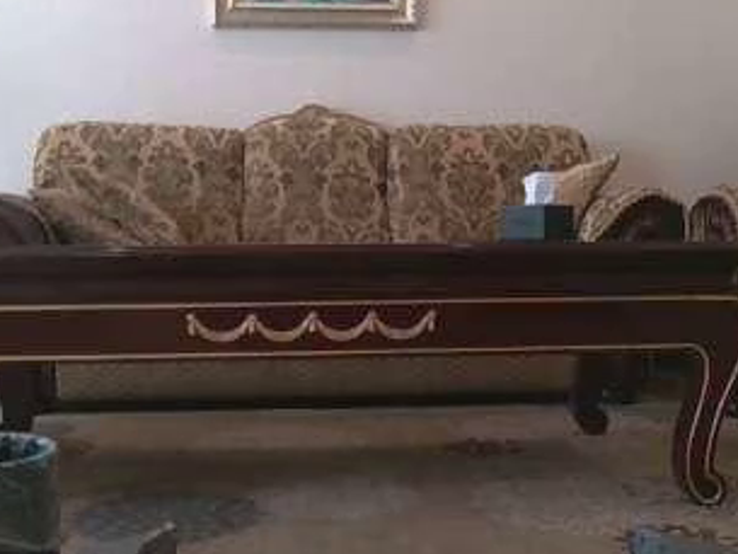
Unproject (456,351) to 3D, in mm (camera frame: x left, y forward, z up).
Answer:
(-159, 1734, -138)

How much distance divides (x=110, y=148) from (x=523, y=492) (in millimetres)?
2134

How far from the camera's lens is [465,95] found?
3.781 m

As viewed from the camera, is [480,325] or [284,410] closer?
[480,325]

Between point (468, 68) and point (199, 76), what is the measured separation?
104.7 centimetres

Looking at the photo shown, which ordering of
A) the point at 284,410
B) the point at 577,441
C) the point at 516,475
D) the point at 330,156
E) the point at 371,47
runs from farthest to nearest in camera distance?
the point at 371,47, the point at 330,156, the point at 284,410, the point at 577,441, the point at 516,475

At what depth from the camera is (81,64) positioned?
3655 mm

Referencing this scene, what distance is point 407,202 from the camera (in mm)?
3440

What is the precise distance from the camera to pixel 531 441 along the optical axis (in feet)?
7.739

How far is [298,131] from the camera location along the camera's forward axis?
11.440 ft

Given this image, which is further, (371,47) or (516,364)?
(371,47)

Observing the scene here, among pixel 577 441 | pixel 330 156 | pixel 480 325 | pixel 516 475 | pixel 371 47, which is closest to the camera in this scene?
pixel 480 325

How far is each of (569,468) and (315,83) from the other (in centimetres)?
212.6

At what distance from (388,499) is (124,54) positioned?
2432 millimetres

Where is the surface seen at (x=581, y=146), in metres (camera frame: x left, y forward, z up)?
(-0.779, 3.510, 0.476)

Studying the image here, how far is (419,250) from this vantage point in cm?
169.9

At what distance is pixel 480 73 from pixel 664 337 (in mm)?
2213

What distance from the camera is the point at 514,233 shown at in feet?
6.697

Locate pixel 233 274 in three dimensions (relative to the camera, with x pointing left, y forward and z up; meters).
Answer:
(0.241, 1.689, 0.003)

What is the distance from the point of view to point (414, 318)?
1.726 meters

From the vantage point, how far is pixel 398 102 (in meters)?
3.763

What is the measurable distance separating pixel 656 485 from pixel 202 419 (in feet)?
4.313

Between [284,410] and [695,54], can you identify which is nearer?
[284,410]
